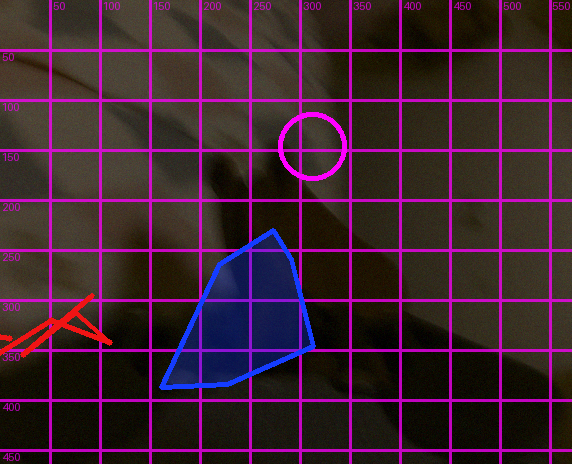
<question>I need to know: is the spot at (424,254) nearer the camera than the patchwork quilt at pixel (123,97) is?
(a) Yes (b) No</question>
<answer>b</answer>
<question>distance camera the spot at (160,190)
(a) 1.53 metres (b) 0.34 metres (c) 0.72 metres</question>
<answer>b</answer>
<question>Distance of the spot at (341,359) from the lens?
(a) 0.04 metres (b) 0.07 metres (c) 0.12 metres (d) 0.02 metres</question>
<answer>b</answer>
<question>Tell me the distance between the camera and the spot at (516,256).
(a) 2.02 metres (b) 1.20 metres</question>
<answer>b</answer>
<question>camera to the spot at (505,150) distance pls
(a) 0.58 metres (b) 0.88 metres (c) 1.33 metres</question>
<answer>c</answer>
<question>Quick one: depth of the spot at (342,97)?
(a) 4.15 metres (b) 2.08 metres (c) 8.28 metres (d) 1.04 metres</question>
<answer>b</answer>
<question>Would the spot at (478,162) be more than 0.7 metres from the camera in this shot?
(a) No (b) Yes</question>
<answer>b</answer>
